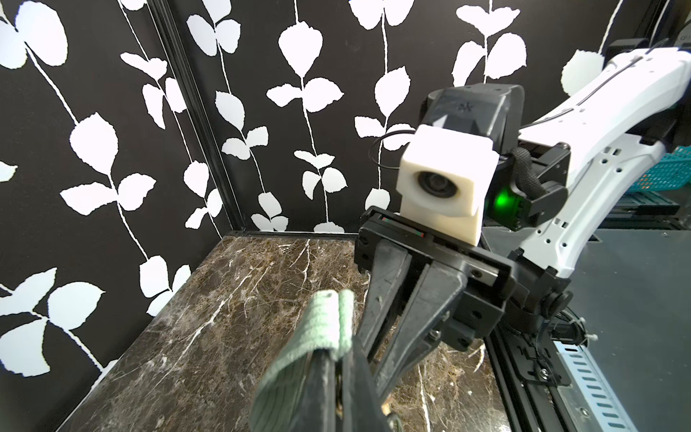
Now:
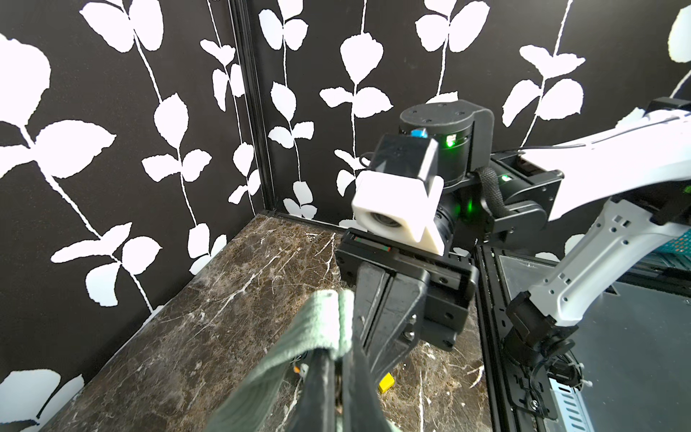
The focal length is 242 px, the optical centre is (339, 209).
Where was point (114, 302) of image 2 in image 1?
[46, 369]
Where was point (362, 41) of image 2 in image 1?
[299, 31]
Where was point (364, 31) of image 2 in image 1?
[299, 20]
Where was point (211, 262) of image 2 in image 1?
[173, 298]
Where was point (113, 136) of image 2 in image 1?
[14, 168]
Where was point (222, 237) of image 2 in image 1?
[185, 267]
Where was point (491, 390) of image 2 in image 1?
[497, 368]
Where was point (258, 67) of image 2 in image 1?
[197, 78]
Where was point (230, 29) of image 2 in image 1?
[157, 41]
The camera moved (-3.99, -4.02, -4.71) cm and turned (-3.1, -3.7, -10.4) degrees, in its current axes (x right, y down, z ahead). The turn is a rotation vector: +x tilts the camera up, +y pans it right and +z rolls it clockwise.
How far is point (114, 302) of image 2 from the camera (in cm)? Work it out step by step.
In image 1: (46, 369)
Lens distortion: small, but non-square pixels can throw off triangulation
Estimated depth ≈ 48.6 cm
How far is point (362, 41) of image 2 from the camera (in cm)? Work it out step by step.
In image 1: (299, 31)
Lens distortion: small, but non-square pixels can throw off triangulation
Estimated depth ≈ 58.8 cm
